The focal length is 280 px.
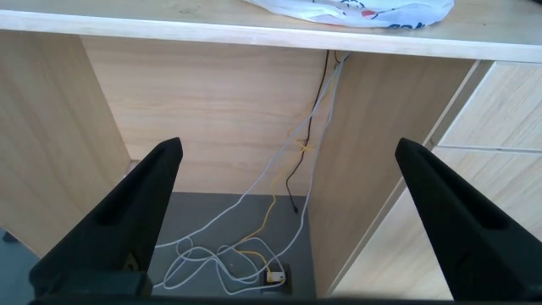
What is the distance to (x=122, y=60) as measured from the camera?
2.282 feet

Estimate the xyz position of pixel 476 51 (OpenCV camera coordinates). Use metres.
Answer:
(0.220, -0.118, 0.290)

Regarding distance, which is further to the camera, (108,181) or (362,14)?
(108,181)

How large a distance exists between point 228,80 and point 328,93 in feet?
0.934

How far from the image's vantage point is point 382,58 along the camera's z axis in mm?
521

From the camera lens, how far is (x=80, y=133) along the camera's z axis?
0.673 m

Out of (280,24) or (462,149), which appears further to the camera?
(462,149)

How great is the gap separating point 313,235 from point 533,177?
676 millimetres

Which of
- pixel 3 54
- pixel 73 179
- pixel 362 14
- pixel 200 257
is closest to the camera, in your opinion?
pixel 362 14

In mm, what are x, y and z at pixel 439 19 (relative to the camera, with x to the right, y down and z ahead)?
(176, -147, 282)

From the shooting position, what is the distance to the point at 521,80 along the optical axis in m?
0.318

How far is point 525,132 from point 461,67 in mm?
147

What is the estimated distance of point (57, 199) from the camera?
0.612m

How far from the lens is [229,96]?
2.597ft

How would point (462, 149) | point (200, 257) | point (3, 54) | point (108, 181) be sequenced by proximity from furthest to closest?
point (200, 257), point (108, 181), point (3, 54), point (462, 149)

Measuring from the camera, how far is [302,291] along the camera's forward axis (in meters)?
0.962

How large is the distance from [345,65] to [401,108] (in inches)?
11.96

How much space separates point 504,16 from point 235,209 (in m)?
0.960

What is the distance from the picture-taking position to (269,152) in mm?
975

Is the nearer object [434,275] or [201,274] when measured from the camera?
[434,275]

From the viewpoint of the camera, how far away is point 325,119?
86.1 cm

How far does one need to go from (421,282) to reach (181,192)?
0.890 meters

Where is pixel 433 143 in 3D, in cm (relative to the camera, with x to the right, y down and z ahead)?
(23.4, -2.5, 39.4)
